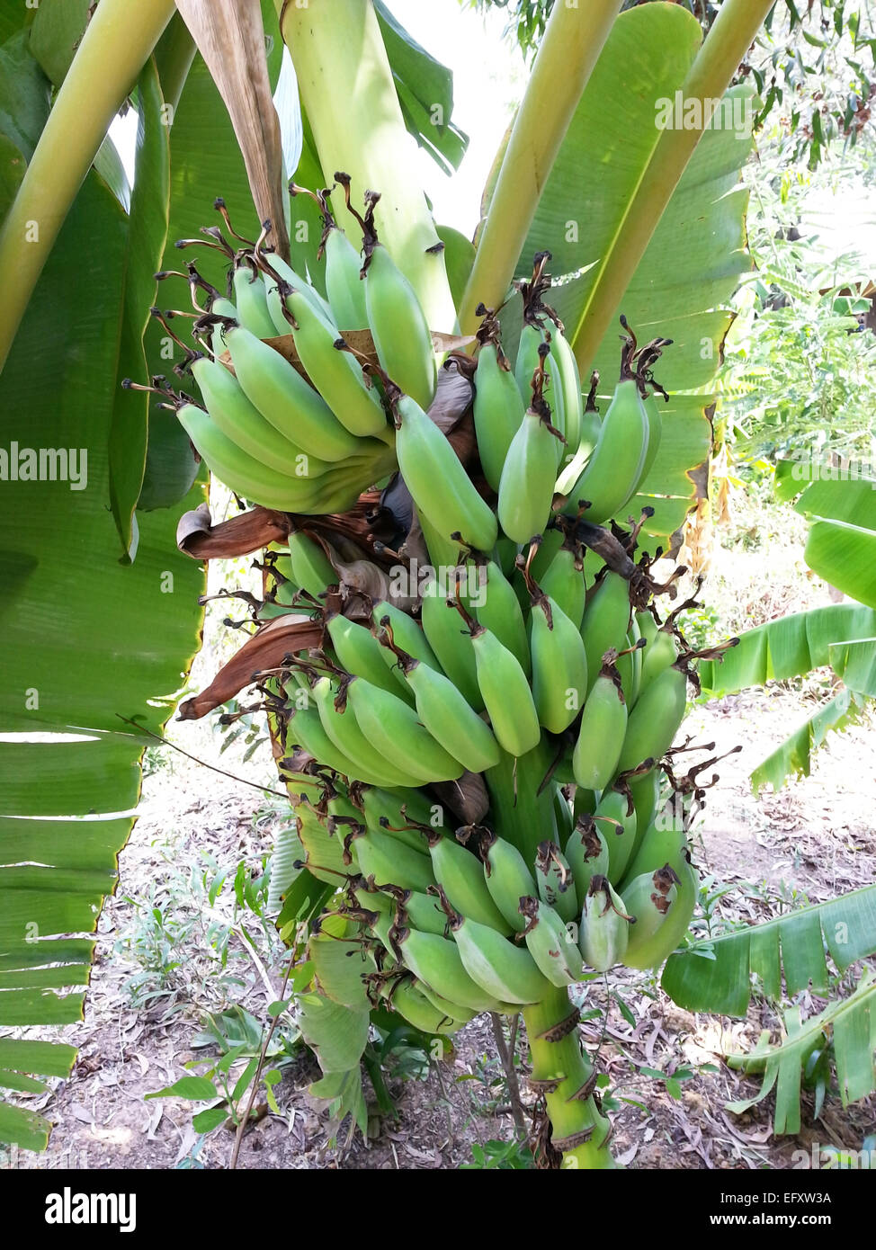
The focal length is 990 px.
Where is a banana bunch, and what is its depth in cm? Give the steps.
Pixel: (464, 662)
Opposite edges: (336, 174), (576, 1141)
Apparent size = sqrt((576 - 336)**2 + (1141 - 174)**2) = 996 px
True size ~ 74.7 cm
Distance = focal length * true size / apparent size = 990 * 74.7 / 996 = 74.2 cm
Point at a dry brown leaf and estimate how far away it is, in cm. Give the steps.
Pixel: (254, 662)
Opposite edges: (179, 718), (310, 619)
Apparent size = sqrt((310 - 179)**2 + (718 - 619)**2) = 164 px
True size ~ 12.8 cm
Distance = focal length * true size / apparent size = 990 * 12.8 / 164 = 77.3 cm
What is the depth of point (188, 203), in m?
1.13
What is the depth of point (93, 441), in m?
1.14
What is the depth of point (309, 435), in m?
0.71
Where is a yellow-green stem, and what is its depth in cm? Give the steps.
Pixel: (571, 1082)
Opposite edges: (542, 1000), (591, 1169)
Apparent size = sqrt((591 - 542)**2 + (1169 - 1000)**2) = 176 px
True size ~ 13.4 cm
Distance = focal length * true size / apparent size = 990 * 13.4 / 176 = 75.4 cm
